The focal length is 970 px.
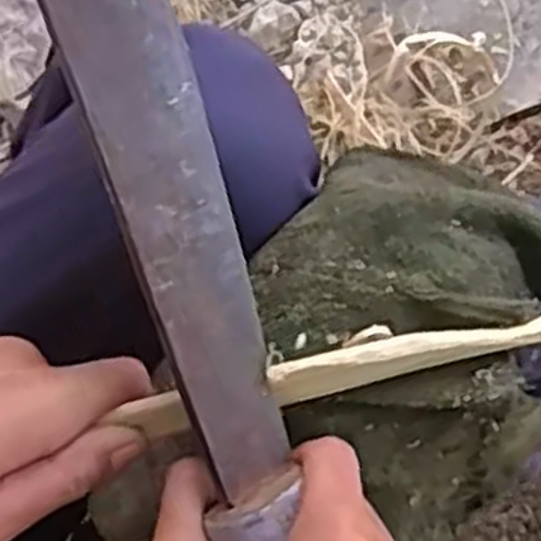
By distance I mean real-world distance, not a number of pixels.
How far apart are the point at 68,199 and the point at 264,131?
8.7cm

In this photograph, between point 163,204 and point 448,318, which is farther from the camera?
point 448,318

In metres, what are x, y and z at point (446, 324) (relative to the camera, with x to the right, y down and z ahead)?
(0.065, 0.020, 0.369)

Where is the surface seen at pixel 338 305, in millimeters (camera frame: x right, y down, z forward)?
(25, 13, 373)

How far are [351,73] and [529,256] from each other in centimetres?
59.1

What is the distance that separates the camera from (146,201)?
32.2 centimetres

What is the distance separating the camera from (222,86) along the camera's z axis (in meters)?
0.395

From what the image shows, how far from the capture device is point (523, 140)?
928 mm

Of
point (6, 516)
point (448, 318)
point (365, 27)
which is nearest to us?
point (6, 516)

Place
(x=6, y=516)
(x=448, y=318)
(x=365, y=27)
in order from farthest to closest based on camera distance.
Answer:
(x=365, y=27) > (x=448, y=318) > (x=6, y=516)

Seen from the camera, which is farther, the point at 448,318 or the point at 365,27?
the point at 365,27

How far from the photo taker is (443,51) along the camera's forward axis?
94.4 cm

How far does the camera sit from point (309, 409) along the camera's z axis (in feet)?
1.220

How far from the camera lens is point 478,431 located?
0.410 meters

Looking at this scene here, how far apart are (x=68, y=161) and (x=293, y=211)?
97 mm

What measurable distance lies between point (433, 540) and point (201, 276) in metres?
0.187

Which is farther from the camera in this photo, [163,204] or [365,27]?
[365,27]

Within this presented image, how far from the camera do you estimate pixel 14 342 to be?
345 mm

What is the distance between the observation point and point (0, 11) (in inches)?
36.37

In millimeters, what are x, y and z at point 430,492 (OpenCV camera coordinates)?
(67, 94, 420)

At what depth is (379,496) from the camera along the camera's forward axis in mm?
398

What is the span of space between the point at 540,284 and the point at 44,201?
20.7 cm

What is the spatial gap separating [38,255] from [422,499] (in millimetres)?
192
